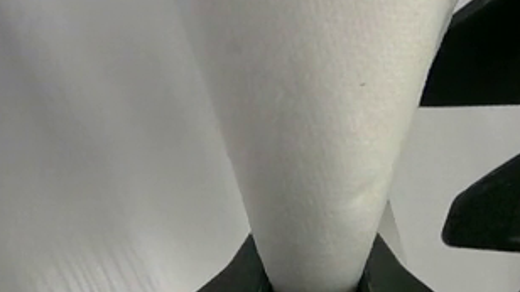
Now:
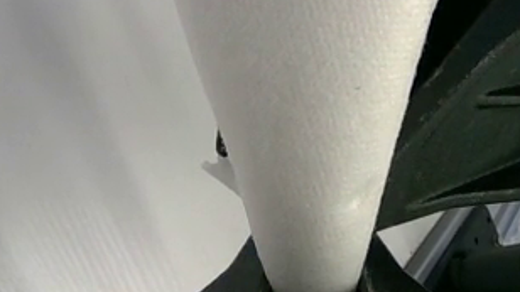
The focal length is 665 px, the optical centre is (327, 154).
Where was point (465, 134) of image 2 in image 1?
moved
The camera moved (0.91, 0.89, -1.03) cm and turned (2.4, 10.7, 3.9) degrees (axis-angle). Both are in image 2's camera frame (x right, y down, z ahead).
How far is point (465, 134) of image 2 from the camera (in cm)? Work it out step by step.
In image 1: it moved, so can't triangulate
Depth ~ 13.7 cm
